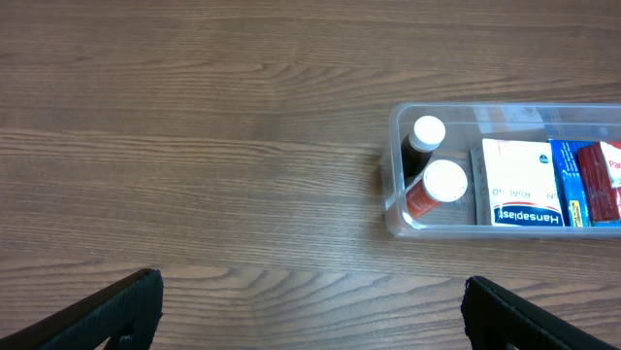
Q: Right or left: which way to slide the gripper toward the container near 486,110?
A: right
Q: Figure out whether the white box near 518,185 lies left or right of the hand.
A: Hmm, right.
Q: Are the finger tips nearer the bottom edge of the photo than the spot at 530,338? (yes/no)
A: No.
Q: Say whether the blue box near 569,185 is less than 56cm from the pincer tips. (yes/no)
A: Yes.
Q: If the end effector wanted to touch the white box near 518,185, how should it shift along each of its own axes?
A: It's 23.3cm to the right, 9.2cm down and 24.2cm forward.
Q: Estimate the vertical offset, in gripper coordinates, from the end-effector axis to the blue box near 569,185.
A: The up/down move of the end effector in its own frame that lines it up with the blue box near 569,185 is 9.5cm down.
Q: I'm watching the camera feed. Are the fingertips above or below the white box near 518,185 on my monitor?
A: In the photo, the fingertips are below the white box near 518,185.
